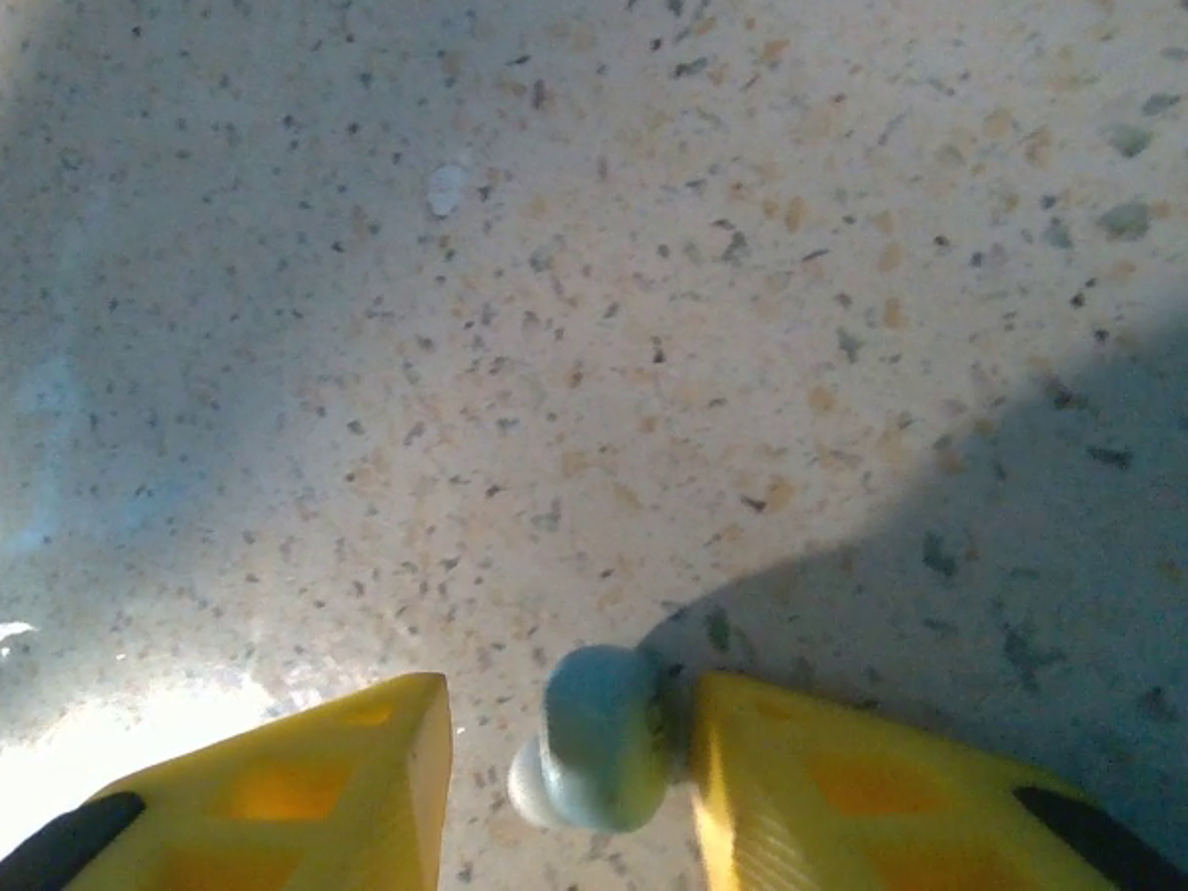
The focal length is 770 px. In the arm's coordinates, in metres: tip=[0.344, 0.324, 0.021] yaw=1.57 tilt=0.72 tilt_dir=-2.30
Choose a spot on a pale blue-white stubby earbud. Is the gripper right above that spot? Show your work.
Pale blue-white stubby earbud: pixel (597, 746)
Spot straight below the gripper: (571, 712)
Error right in the picture ≈ 0.006 m
Error up in the picture ≈ -0.002 m
Picture right, in the arm's axes = (cos(yaw), sin(yaw)) = (cos(1.57), sin(1.57)) = (0.001, 1.000)
Picture up, in the arm's axes = (-sin(yaw), cos(yaw)) = (-1.000, 0.001)
Move = error right × picture right + error up × picture up = 0.006 × (0.001, 1.000) + (-0.002) × (-1.000, 0.001) = (0.002, 0.006) m
Goal = tip + move = (0.344, 0.324) + (0.002, 0.006) = (0.346, 0.330) m
Distance to move = √(0.002² + 0.006²) = 0.006 m
Lined up (within 0.02 m)? 0.006 < 0.02, so yes
